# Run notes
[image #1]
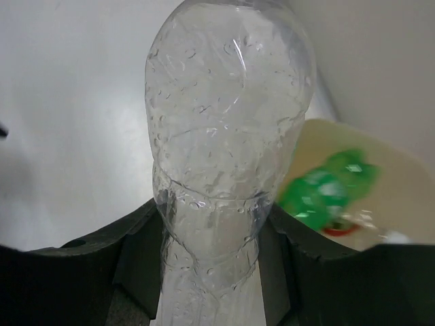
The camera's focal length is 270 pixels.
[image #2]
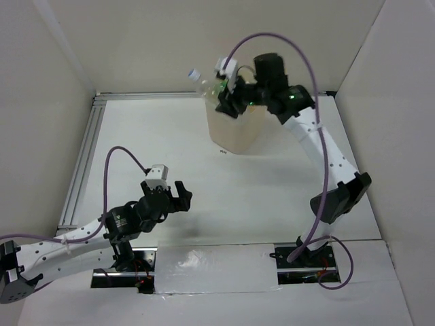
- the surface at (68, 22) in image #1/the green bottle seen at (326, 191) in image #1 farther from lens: the surface at (68, 22) in image #1
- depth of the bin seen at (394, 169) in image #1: 313 millimeters
